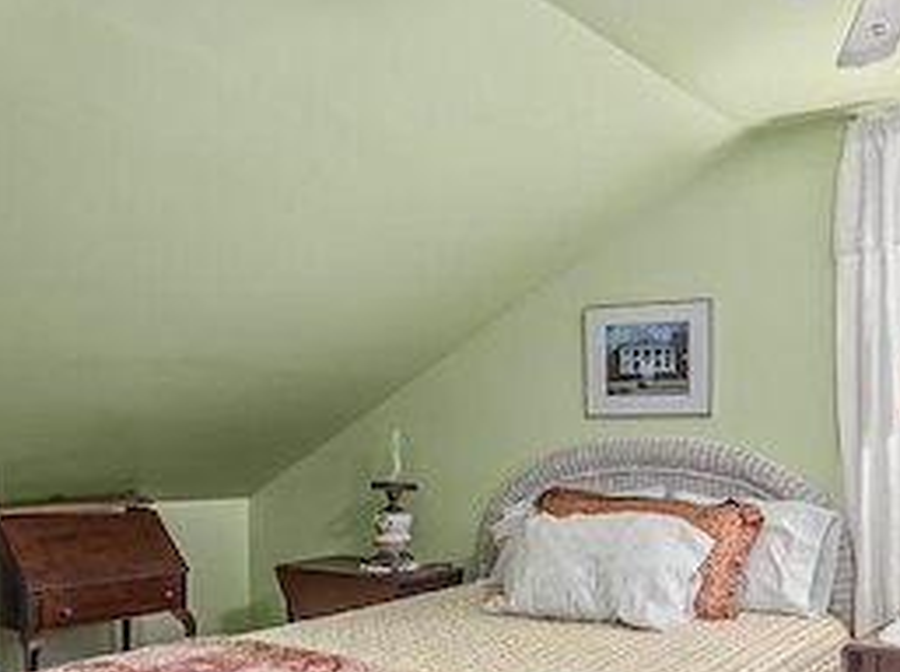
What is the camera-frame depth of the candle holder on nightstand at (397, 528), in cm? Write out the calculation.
Edge pixels: (394, 474), (394, 570)
Physical size parallel to the image plane ≈ 38.3 cm
Size in the image = 570 - 474 = 96 px
Focal length ≈ 1080 px
Distance = focal length × physical size / size in the image = 1080 × 38.3 / 96 = 430.9 cm
